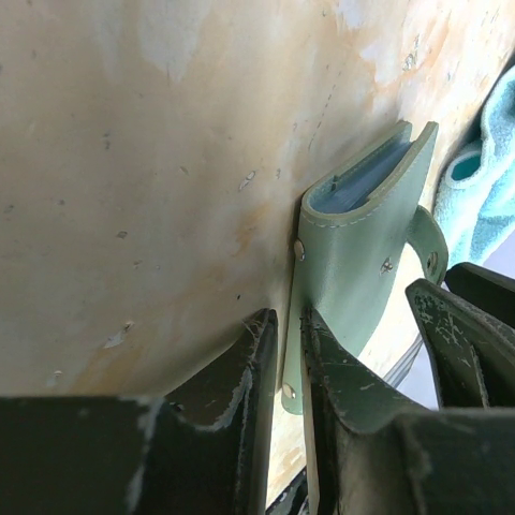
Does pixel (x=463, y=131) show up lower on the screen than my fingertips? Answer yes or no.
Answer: No
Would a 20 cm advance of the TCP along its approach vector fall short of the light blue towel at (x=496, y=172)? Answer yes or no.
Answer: No
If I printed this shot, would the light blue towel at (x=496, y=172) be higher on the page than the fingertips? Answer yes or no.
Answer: Yes
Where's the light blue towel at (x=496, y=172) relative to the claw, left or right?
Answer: Right
